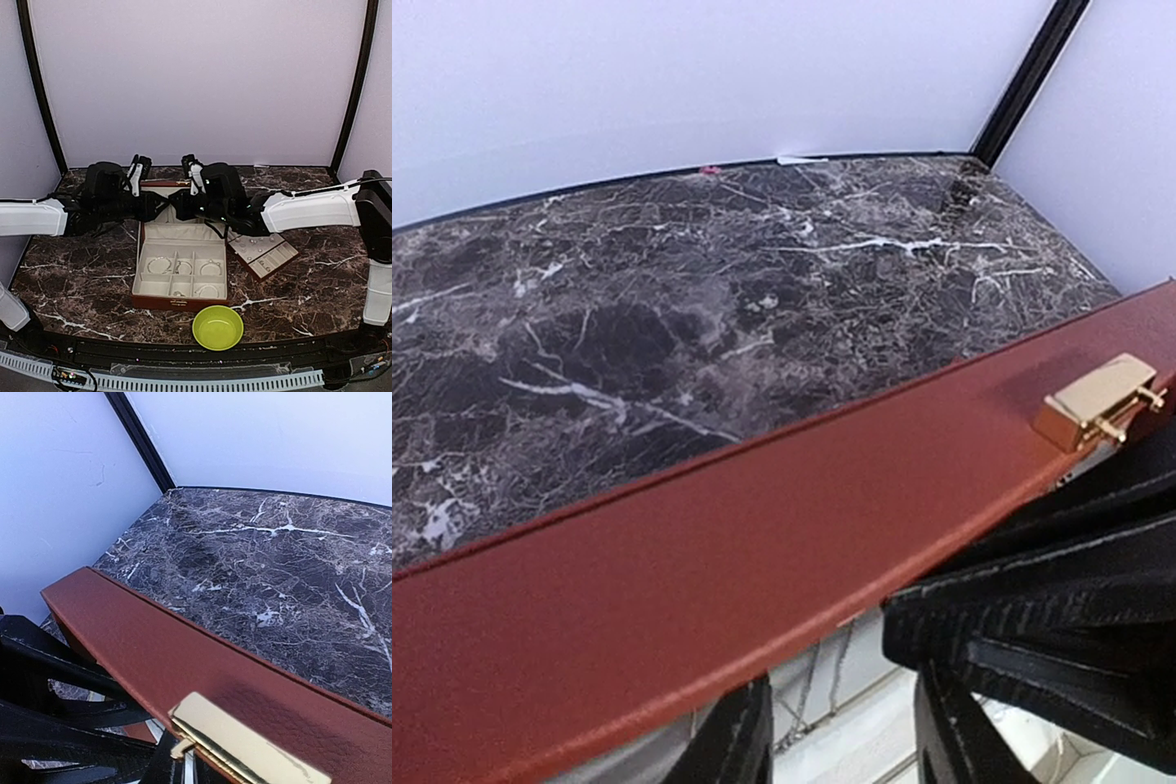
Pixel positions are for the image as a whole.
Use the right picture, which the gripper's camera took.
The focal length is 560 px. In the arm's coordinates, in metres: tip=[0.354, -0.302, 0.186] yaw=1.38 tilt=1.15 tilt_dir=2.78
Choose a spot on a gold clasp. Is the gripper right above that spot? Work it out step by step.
Gold clasp: at (1100, 397)
Where the gripper would land: (715, 746)
Offset right in the image ≈ 0.040 m
Offset up in the image ≈ 0.047 m
Image right, in the arm's axes = (cos(yaw), sin(yaw)) = (cos(1.38), sin(1.38)) = (0.190, 0.982)
Image up, in the arm's axes = (-sin(yaw), cos(yaw)) = (-0.982, 0.190)
Move = offset right · image right + offset up · image up = 0.040 · (0.190, 0.982) + 0.047 · (-0.982, 0.190) = (-0.039, 0.048) m
Goal = tip + move = (0.354, -0.302) + (-0.039, 0.048) = (0.315, -0.254) m
Length of the move = √((-0.039)² + 0.048²) = 0.062 m
Lined up (within 0.02 m)? 0.062 ≥ 0.02, so no
